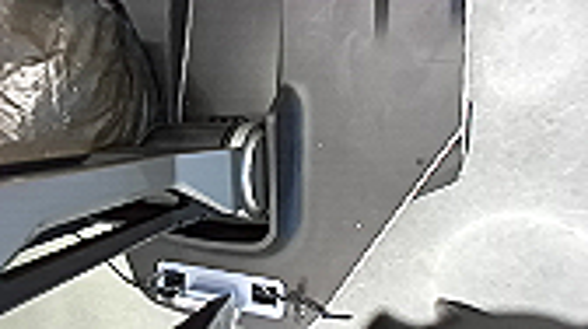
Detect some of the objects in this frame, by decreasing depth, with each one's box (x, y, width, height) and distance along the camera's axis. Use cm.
1. dark gray plastic panel: [186, 0, 94, 119]; 48.8 cm
2. white plastic bracket: [158, 262, 129, 56]; 48.7 cm
3. dark gray plastic panel: [130, 0, 332, 301]; 38.6 cm
4. shiny brown plastic bag: [0, 0, 150, 164]; 31.3 cm

